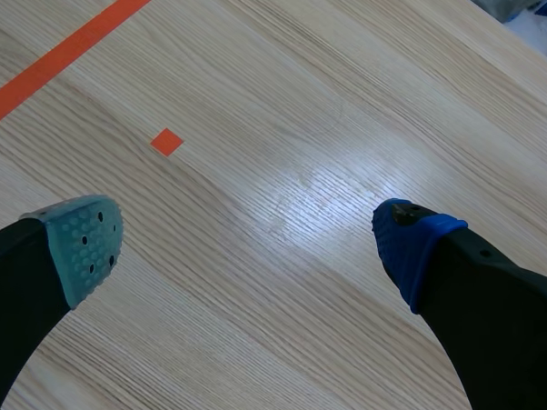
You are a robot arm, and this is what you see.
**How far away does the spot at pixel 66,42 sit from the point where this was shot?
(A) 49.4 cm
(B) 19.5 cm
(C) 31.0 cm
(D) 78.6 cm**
(C)

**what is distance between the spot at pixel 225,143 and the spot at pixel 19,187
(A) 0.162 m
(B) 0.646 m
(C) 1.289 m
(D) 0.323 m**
(A)

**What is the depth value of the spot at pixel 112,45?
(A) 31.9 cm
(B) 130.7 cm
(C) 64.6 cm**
(A)

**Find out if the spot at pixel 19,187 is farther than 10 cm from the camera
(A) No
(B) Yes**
(B)

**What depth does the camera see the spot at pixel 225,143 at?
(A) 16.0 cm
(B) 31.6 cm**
(B)

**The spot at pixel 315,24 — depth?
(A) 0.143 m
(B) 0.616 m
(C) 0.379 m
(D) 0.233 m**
(C)

